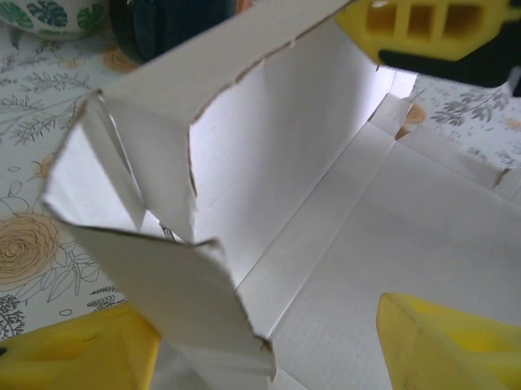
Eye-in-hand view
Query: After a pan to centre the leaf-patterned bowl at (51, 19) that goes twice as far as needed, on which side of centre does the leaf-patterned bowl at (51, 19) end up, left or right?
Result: right
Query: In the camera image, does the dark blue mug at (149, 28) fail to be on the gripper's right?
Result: yes
